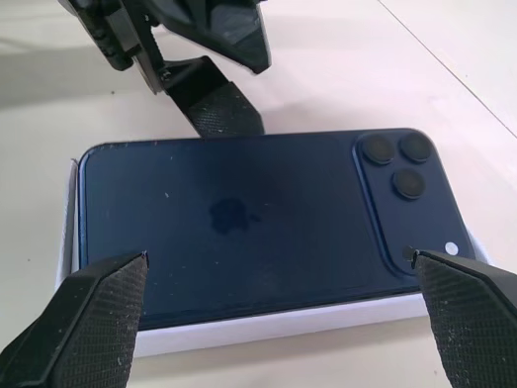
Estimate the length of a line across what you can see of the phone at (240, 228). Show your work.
Actual size ~ 15.4 cm
Edge pixels: (78, 240), (459, 214)
Size in pixels = sqrt((459 - 78)**2 + (240 - 214)**2) = 382 px
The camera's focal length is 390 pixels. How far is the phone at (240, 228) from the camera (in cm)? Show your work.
Depth = focal length * actual size / size in pixels = 390 * 15.4 / 382 = 15.7 cm
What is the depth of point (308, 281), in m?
0.144
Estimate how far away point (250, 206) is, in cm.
15.5
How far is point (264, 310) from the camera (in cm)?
13.7
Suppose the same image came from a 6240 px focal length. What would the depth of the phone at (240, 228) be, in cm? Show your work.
Depth = focal length * actual size / size in pixels = 6240 * 15.4 / 382 = 251.6 cm
